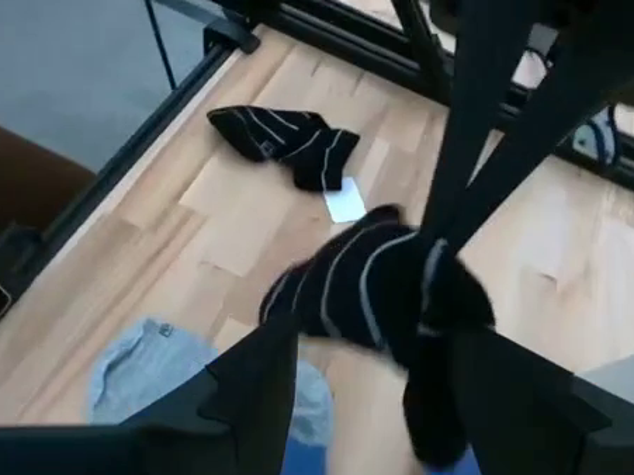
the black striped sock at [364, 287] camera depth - 5 inches
